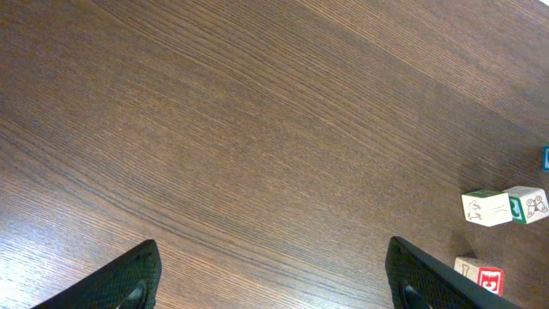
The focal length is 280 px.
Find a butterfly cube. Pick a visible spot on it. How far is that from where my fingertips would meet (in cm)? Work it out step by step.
Where the fingertips would meet: at (272, 253), depth ≈ 9.5 cm
Butterfly cube: at (527, 196), depth ≈ 29.2 cm
Ahead = object depth − fingertip depth = 29.2 − 9.5 = 19.7 cm
Right of the fingertips ≈ 26.8 cm
Down from the fingertips ≈ 1.1 cm
Distance = √(ahead² + right² + down²) = √(19.7² + 26.8² + 1.1²) = 33.3 cm
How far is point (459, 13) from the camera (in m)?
0.317
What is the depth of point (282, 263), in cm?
28.9
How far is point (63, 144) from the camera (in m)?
0.261
